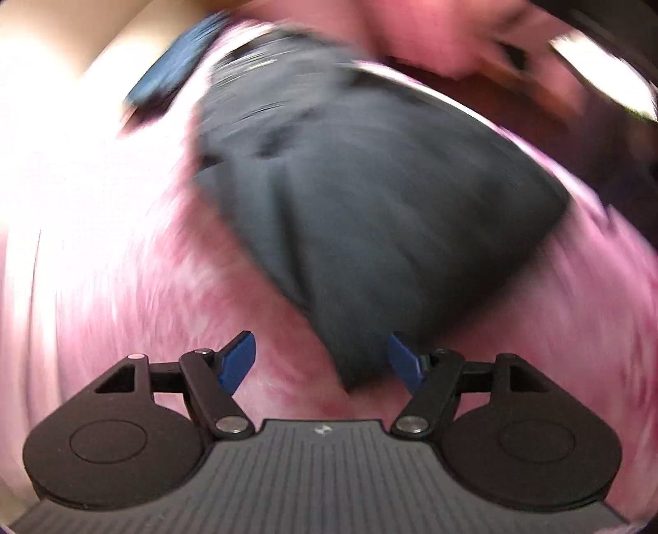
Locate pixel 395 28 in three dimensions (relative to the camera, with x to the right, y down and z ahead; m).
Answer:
(0.239, -0.795, 0.771)

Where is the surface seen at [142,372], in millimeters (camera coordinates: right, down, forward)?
(-54, 31, 76)

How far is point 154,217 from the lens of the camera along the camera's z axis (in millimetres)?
403

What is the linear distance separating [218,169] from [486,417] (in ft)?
1.129

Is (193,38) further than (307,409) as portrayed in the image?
Yes

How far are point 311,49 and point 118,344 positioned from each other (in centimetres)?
49.4

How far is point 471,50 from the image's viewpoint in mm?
736

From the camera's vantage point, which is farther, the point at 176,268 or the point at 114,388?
the point at 176,268

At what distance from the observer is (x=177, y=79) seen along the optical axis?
22.76 inches

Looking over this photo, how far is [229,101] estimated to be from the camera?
14.46 inches

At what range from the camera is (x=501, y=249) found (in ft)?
0.525

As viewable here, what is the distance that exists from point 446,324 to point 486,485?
14.1 centimetres

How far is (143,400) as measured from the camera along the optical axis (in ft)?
0.204

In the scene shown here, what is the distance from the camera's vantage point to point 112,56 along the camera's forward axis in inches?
24.87

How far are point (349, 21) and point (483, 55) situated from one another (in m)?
0.468

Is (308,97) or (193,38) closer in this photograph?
(308,97)

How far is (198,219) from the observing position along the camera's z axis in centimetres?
33.6
